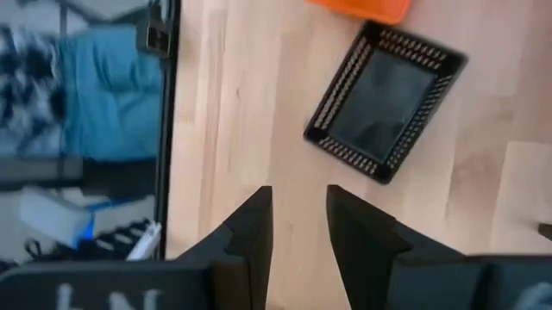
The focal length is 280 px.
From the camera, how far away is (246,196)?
1.426 ft

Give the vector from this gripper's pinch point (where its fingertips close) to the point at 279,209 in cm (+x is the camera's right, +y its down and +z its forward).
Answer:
(-0.6, 6.1, 30.5)

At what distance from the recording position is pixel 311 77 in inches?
15.37

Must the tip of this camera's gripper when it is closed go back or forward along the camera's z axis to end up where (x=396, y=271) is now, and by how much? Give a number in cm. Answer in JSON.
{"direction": "back", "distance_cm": 5.0}

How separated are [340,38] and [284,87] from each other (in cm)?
10.0

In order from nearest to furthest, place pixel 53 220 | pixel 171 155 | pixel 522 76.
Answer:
pixel 522 76 → pixel 171 155 → pixel 53 220

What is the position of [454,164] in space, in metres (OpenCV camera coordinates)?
(0.210, 0.011, 0.327)

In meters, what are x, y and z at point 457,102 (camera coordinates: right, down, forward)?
(0.212, -0.063, 0.324)

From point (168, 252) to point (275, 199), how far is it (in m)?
0.24

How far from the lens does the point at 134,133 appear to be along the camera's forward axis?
66.6cm

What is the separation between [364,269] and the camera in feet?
0.24

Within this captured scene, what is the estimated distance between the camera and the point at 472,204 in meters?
0.32

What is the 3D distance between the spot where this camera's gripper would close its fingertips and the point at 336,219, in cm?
1.9

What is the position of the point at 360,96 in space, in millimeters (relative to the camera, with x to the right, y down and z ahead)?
(110, -78, 365)

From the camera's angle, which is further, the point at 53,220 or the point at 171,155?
the point at 53,220

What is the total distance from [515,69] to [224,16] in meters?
0.39

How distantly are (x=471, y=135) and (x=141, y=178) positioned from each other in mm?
662

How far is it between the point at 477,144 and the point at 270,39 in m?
0.30

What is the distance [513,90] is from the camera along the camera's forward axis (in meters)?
0.30

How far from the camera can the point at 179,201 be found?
486 millimetres

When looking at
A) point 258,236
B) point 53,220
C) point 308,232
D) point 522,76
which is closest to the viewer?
point 258,236

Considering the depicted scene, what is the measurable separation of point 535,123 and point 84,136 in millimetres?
898

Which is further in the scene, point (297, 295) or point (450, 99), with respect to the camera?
point (297, 295)

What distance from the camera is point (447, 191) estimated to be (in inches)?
13.01

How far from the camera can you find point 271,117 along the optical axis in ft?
1.36

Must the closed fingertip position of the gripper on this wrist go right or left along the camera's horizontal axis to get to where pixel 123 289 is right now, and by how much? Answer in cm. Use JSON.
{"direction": "left", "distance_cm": 3.0}

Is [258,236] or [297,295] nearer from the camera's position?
[258,236]
